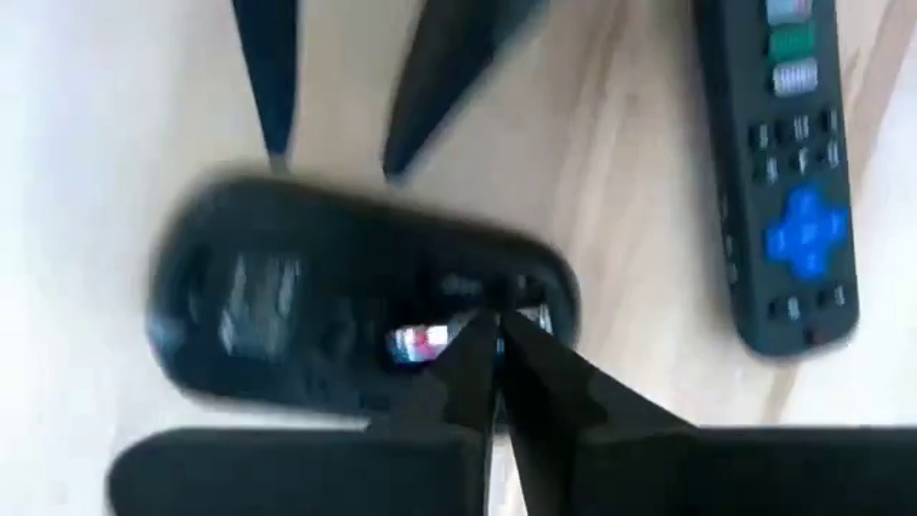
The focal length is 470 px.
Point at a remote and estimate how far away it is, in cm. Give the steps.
Location: (783, 171)
Opposite edges: (716, 180), (847, 170)
Size in pixels = sqrt((847 - 716)**2 + (180 - 170)**2) = 131 px
Actual size ~ 4.1 cm
Distance from the camera = focal length * actual size / size in pixels = 470 * 4.1 / 131 = 14.7 cm
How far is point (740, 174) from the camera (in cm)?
14.5
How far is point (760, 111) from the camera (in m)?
0.143
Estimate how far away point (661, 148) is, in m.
0.158
